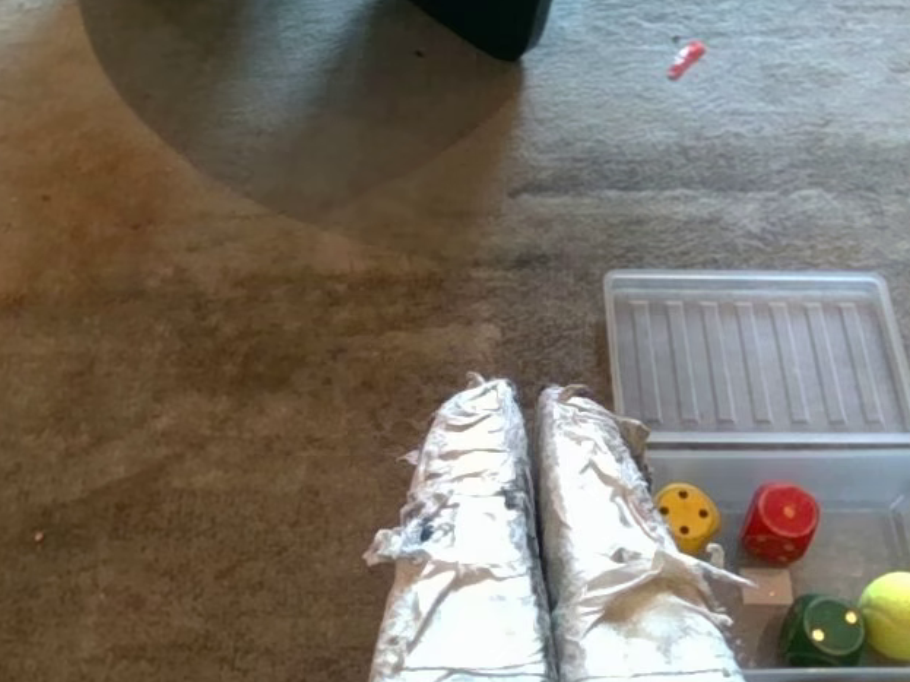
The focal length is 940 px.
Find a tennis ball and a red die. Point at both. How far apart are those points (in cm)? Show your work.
Tennis ball: pixel (904, 608), depth ≈ 71.1 cm
Red die: pixel (782, 516), depth ≈ 74.9 cm
Difference in the image plane ≈ 10.5 cm
Depth difference = 74.9 − 71.1 = 3.8 cm
Total distance = √(difference in the image plane² + depth difference²) = √(10.5² + 3.8²) = 11.2 cm
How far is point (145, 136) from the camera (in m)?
1.012
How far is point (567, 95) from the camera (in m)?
1.039
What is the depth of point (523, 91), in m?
1.041
